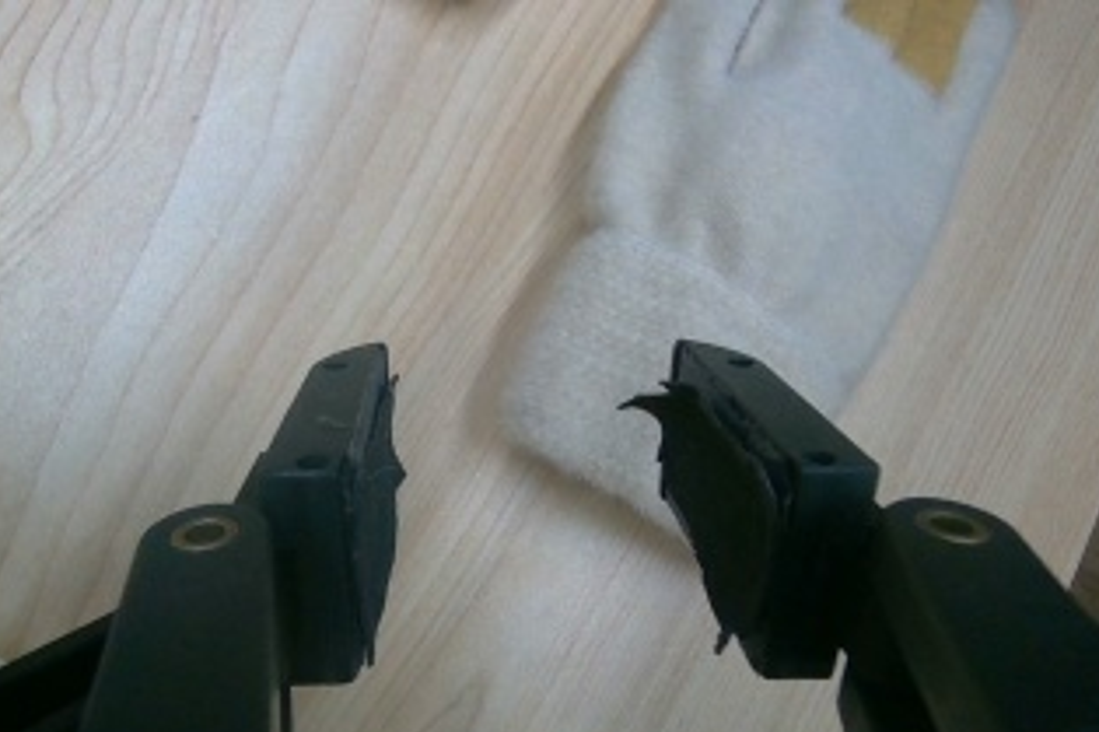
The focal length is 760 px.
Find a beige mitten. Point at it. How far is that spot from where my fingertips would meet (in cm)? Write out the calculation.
Where the fingertips would meet: at (513, 387), depth ≈ 10.8 cm
Beige mitten: at (792, 124), depth ≈ 17.2 cm
Forward = object depth − fingertip depth = 17.2 − 10.8 = 6.4 cm
Right of the fingertips ≈ 6.7 cm
Down from the fingertips ≈ -6.3 cm
Total distance = √(forward² + right² + down²) = √(6.4² + 6.7² + (-6.3)²) = 11.2 cm
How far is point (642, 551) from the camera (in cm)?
18.1
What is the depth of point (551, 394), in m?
0.162
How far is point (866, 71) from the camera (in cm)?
18.7
